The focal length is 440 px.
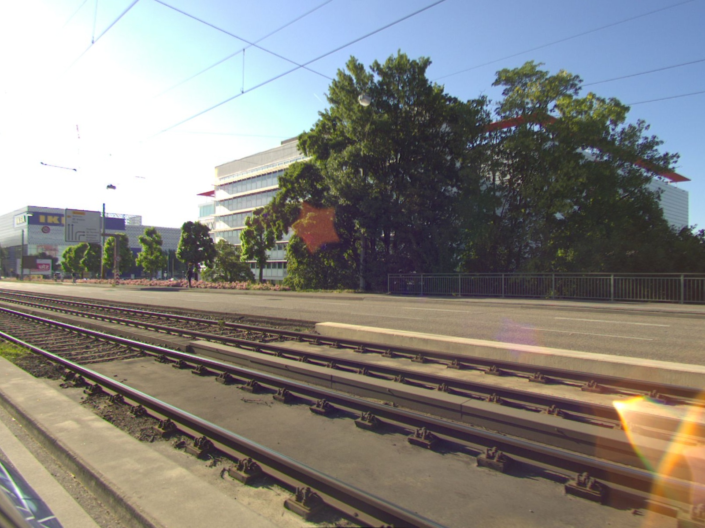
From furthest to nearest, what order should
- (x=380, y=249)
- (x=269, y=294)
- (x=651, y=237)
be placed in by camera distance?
(x=380, y=249) → (x=269, y=294) → (x=651, y=237)

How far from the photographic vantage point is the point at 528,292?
24772mm

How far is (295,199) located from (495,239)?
13526 millimetres

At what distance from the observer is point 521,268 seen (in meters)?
26.8

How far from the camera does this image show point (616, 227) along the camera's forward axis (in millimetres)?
23032

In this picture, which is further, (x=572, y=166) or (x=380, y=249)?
(x=380, y=249)

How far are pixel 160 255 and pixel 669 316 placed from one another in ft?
172

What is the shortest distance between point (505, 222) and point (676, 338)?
19191 millimetres

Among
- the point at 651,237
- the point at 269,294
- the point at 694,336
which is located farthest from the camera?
the point at 269,294

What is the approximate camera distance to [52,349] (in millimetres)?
9379

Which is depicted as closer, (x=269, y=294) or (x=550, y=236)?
(x=550, y=236)

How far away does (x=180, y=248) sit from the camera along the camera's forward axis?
45.1 metres

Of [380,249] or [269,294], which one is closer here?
[269,294]

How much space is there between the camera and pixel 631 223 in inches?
914

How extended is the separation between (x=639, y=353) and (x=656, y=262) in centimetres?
1484

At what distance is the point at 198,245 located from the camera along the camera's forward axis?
4551cm

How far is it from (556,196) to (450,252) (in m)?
6.58

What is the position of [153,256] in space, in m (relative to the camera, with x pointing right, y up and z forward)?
(-24.28, 0.91, 54.22)

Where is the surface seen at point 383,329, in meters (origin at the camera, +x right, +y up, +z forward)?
(0.79, -1.62, 11.17)

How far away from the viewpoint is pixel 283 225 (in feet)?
95.4

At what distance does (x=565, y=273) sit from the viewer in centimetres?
2334

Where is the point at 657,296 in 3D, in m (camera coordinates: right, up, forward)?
(14.16, -1.49, 20.20)

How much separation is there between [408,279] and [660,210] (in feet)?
45.9
